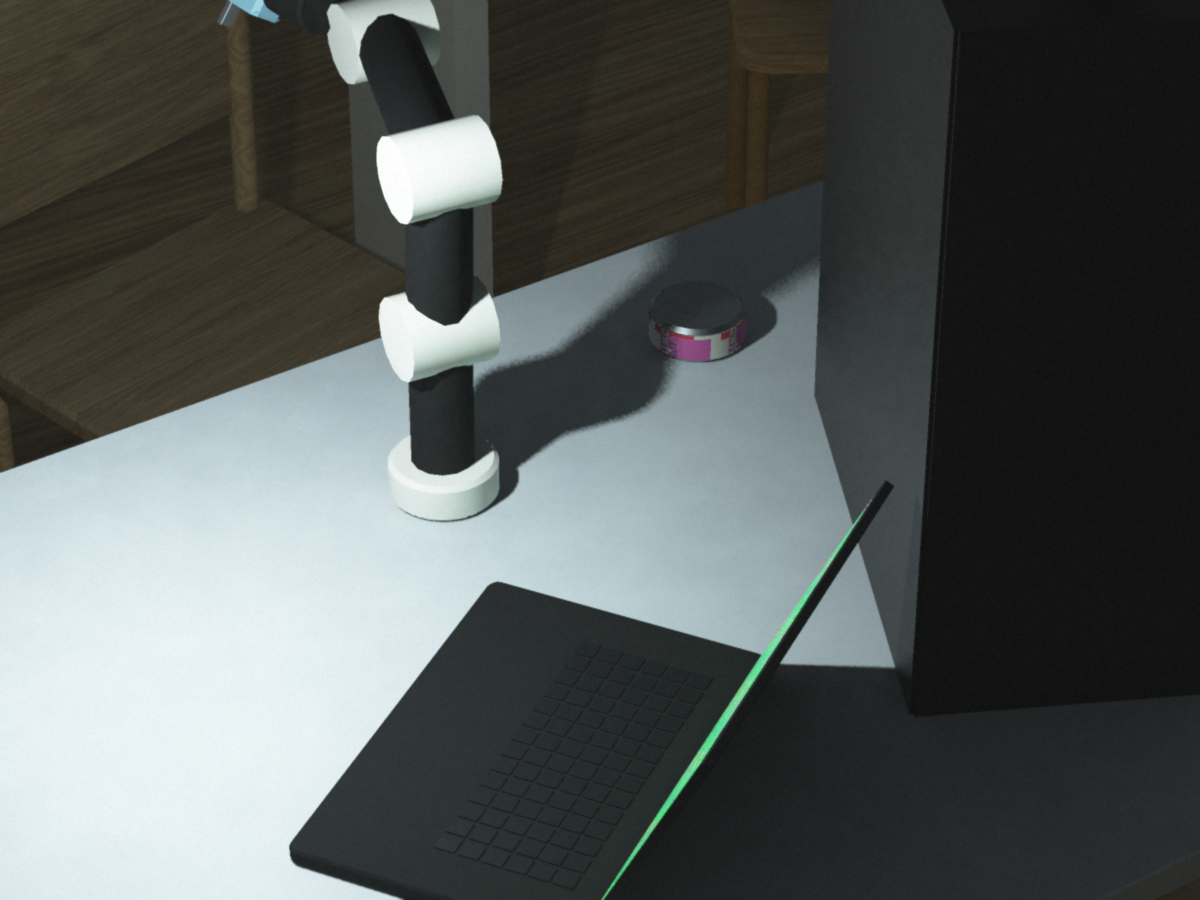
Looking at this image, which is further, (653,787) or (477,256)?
(477,256)

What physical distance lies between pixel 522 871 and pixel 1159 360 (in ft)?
1.938

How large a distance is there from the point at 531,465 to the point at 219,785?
0.468m

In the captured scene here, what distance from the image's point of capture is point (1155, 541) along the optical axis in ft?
9.049

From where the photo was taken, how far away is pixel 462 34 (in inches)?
167.30

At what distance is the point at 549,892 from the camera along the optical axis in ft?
8.701

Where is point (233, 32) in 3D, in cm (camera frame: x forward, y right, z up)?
(409.3, -40.7, 46.4)

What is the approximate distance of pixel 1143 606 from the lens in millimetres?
2794

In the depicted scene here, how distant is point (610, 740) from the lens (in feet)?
9.145

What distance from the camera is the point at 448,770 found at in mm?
2761

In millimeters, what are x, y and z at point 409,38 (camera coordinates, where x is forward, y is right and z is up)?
(3063, -158, 342)

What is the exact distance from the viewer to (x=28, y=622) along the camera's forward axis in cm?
292.4

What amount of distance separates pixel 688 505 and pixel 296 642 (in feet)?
1.186

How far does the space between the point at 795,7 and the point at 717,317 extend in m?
1.480

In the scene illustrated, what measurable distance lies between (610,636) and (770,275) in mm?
557

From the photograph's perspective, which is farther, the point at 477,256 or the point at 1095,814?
the point at 477,256

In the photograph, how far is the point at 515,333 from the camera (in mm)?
3258

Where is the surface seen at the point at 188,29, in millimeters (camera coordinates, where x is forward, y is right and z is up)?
(4050, -453, 462)

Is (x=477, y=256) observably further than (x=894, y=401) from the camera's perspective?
Yes

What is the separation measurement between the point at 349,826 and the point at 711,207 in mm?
2495

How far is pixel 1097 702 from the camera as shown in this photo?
2.845 meters
